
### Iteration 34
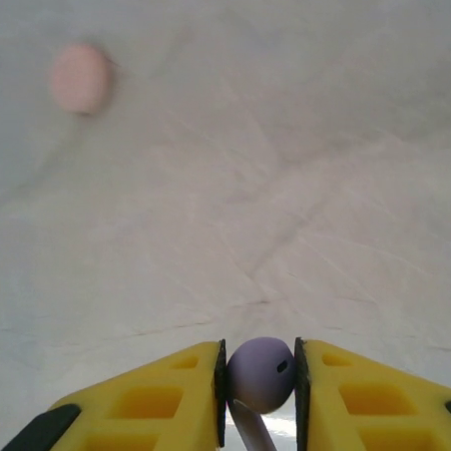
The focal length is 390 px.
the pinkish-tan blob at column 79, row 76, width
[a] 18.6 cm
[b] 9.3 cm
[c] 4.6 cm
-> c

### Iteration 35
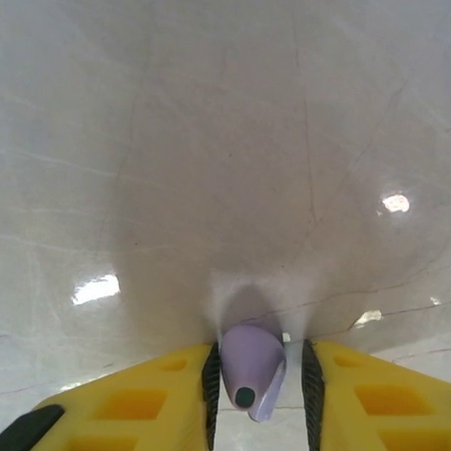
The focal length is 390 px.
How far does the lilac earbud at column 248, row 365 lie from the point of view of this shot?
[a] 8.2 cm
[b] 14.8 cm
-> a

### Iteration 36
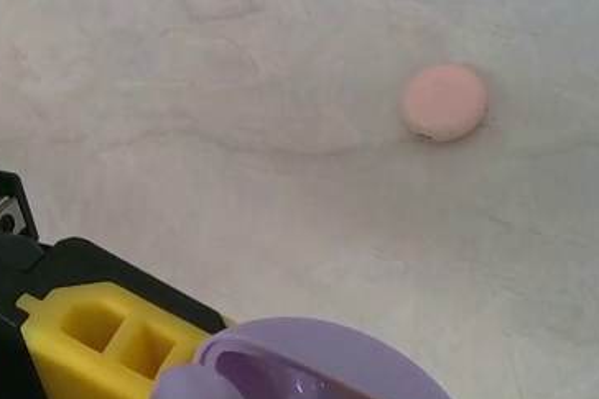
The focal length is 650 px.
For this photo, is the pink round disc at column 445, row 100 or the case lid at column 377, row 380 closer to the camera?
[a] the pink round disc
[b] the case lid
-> b
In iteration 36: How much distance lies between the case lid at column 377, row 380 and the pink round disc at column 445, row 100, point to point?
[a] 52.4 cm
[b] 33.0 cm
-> b

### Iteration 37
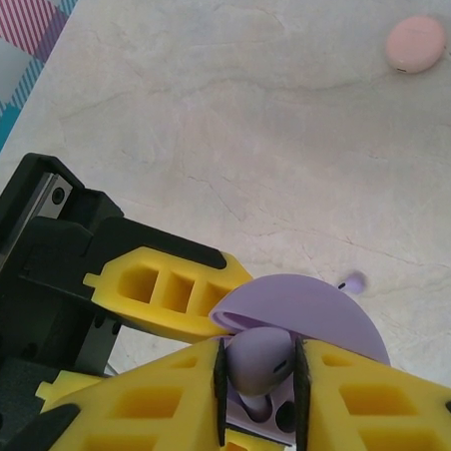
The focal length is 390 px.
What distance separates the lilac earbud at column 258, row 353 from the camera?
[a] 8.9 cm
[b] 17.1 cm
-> a
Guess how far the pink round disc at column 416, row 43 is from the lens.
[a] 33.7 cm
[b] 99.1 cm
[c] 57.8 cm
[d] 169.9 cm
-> a
